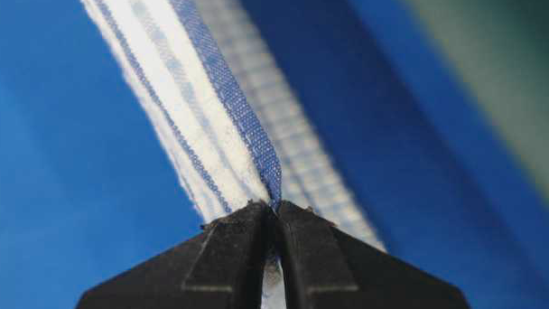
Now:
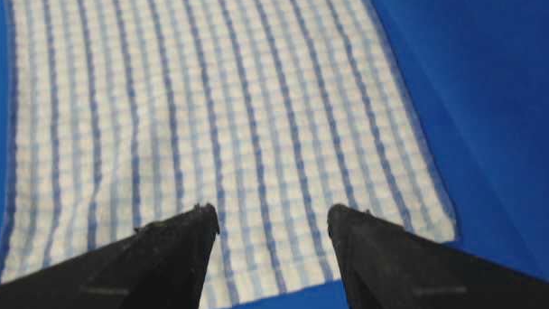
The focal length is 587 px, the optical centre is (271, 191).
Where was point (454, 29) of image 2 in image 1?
[281, 49]
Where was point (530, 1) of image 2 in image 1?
[356, 4]
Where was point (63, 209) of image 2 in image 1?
out of view
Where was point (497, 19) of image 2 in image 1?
[324, 31]
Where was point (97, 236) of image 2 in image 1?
out of view
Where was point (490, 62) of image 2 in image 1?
[319, 89]
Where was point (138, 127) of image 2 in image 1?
out of view
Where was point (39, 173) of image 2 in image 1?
out of view
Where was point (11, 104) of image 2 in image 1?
out of view
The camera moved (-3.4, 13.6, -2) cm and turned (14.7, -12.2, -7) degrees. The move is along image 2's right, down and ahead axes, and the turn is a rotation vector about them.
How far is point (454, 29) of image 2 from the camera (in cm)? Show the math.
Same point in image 1: (281, 49)
Lens distortion: small
Without the rotation = (281, 49) rotated by (-14.7, 12.2, 7) degrees = (415, 211)
Disparity in y = 211 − 29 = 182 px
Pixels from centre = 211 − 191 = 20 px
Depth = (focal length × move down − pixels from centre × move ahead) ÷ disparity = (587 × 13.6 − 20 × (-2)) ÷ 182 = (7983.2 − (-40)) ÷ 182 = 8023.2 ÷ 182 = 44.1 cm
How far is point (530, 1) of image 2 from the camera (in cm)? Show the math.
Same point in image 1: (356, 4)
Lens distortion: small
Without the rotation = (356, 4) rotated by (-14.7, 12.2, 7) degrees = (497, 174)
Disparity in y = 174 − 1 = 173 px
Pixels from centre = 174 − 191 = -17 px
Depth = (focal length × move down − pixels from centre × move ahead) ÷ disparity = (587 × 13.6 − (-17) × (-2)) ÷ 173 = (7983.2 − 34) ÷ 173 = 7949.2 ÷ 173 = 45.9 cm
